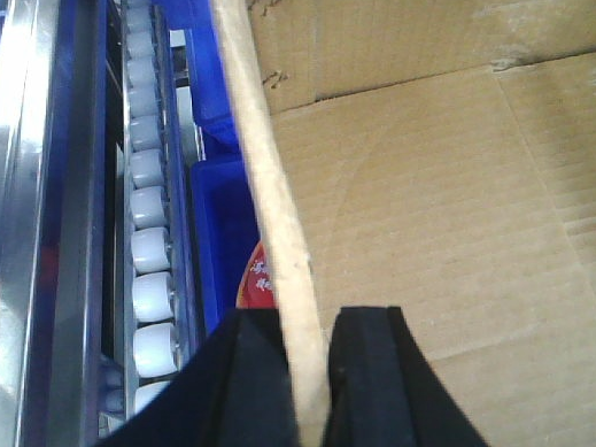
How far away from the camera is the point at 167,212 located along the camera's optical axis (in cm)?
45.4

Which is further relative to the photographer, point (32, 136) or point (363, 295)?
point (32, 136)

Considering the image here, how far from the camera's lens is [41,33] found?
0.466 meters

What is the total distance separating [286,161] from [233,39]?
20.4cm

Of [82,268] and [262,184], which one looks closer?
[262,184]

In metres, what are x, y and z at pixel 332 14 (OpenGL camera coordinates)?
(0.017, 0.101, -0.268)

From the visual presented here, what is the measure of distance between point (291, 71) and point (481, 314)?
6.33 inches

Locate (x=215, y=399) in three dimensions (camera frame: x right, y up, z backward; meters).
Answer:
(-0.012, -0.026, -0.086)

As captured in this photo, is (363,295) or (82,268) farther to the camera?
(82,268)

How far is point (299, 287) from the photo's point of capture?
0.108m

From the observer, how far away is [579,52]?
1.140ft

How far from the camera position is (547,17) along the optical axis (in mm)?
306

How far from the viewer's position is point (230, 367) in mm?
95

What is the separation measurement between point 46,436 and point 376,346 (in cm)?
30.2

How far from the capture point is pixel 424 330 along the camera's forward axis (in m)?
0.296

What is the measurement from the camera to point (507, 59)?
33.7cm

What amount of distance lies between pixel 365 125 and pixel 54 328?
23.3 centimetres

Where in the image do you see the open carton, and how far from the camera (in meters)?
(466,221), 0.305 meters
